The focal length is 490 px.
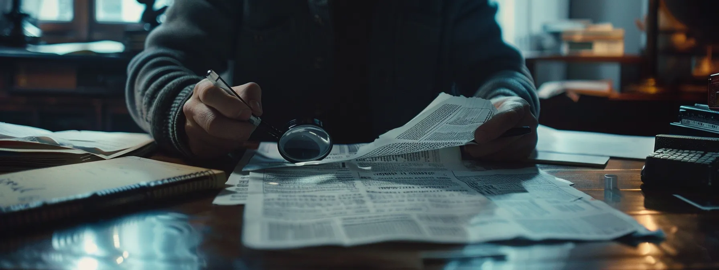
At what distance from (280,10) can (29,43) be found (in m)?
1.53

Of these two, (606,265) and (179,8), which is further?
(179,8)

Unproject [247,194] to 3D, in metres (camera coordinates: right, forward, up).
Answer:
(-0.11, 0.49, -0.06)

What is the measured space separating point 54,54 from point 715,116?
6.56 feet

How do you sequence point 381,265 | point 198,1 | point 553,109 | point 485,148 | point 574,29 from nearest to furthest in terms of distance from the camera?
point 381,265 → point 485,148 → point 198,1 → point 553,109 → point 574,29

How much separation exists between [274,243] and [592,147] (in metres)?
0.72

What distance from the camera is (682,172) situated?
1.79 ft

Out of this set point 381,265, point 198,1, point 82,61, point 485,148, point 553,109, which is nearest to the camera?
point 381,265

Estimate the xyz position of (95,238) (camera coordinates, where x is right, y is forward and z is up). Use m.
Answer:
(-0.20, 0.36, -0.08)

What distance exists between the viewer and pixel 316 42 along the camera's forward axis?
1.14m

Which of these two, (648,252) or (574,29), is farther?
(574,29)

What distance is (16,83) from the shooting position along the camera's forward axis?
1919 mm

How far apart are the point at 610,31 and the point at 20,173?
2537mm

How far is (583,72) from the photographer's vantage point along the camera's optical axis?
3.01m

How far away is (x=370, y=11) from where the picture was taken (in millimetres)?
1184

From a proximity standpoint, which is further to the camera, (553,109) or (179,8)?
(553,109)

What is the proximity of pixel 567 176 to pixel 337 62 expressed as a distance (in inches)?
26.5

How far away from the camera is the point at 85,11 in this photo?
243 centimetres

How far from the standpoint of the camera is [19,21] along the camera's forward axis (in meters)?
2.03

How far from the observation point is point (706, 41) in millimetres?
2088

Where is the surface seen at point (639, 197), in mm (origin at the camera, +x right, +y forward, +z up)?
(300, 525, -67)

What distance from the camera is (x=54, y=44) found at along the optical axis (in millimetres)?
2139

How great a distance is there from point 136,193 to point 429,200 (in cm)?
27
